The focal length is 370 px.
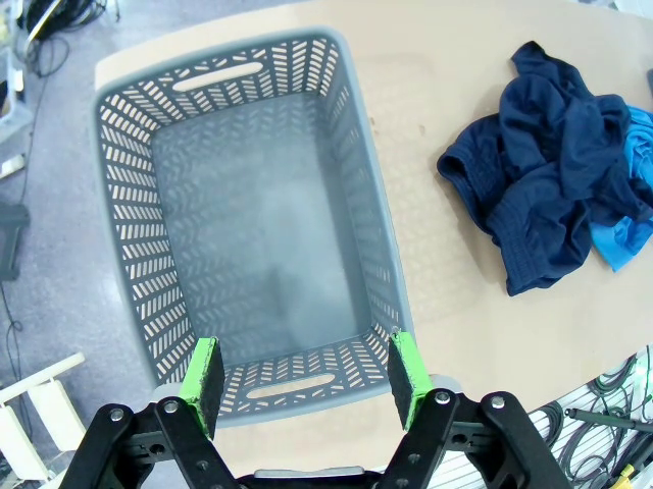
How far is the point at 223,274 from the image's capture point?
389mm

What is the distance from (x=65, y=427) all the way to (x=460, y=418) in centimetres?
160.4

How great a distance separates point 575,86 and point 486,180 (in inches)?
7.70

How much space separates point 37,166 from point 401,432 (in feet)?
5.25

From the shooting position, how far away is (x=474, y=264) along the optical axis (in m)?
0.41

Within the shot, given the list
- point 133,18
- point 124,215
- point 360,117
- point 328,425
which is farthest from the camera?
point 133,18

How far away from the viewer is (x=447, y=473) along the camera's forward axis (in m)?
0.58

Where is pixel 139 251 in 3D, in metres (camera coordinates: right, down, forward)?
(-0.169, 0.005, 0.305)

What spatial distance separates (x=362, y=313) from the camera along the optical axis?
0.40 meters

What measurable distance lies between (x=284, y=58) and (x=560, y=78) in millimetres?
347

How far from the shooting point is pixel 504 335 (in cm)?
42.4

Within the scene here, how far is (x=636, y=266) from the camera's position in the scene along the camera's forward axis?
0.44 metres

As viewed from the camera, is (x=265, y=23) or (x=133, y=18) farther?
(x=133, y=18)

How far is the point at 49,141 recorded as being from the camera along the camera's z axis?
117.0 centimetres

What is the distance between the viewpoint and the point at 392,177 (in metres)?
0.40

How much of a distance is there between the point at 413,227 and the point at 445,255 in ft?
0.17

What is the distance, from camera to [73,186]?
118.9 centimetres

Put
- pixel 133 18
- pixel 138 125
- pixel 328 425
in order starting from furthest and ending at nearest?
1. pixel 133 18
2. pixel 328 425
3. pixel 138 125

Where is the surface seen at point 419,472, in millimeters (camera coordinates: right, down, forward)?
(23, 55, 75)

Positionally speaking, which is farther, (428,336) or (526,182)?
(428,336)

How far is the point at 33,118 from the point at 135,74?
1.48m

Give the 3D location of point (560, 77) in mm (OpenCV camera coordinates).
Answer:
(299, -214, 369)

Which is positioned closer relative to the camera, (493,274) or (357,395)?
(357,395)
